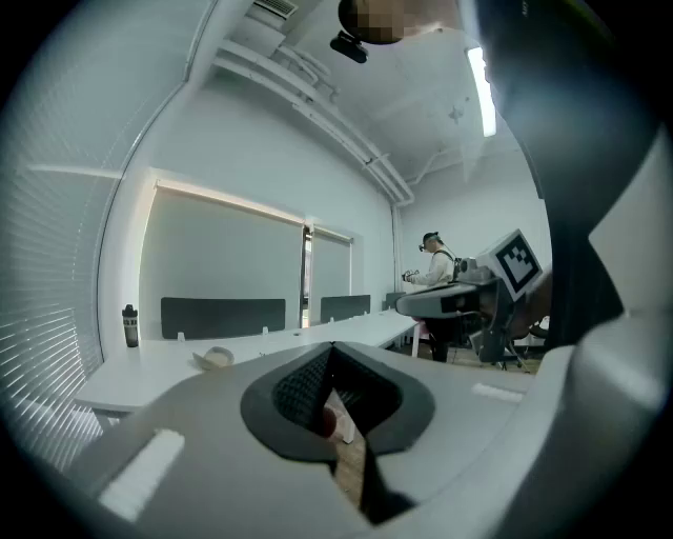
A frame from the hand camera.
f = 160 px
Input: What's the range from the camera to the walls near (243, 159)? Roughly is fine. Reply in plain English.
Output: I'd estimate 1.0 m.
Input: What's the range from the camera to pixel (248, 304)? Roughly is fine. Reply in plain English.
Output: I'd estimate 1.0 m.
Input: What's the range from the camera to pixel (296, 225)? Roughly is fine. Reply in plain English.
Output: I'd estimate 1.5 m.
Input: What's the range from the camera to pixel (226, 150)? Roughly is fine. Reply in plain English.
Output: I'd estimate 0.9 m.
